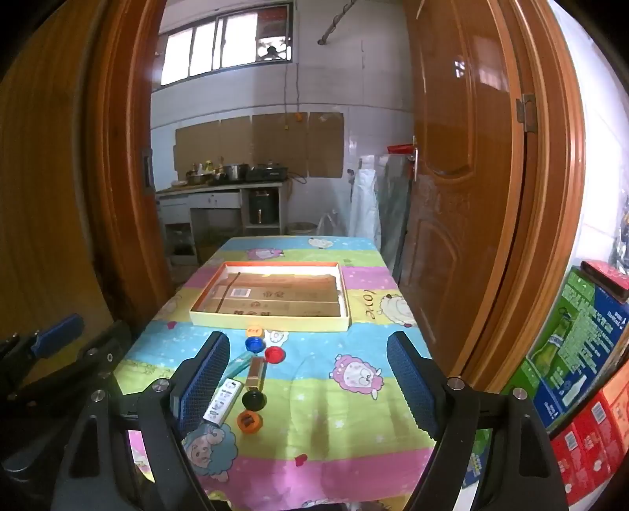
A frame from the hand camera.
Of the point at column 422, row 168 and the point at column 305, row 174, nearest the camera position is the point at column 422, row 168.
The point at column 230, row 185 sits 178 cm from the camera.
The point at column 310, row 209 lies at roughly 234 cm from the camera.
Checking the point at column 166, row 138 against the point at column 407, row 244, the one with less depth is the point at column 407, row 244.
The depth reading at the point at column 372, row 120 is 197 cm.
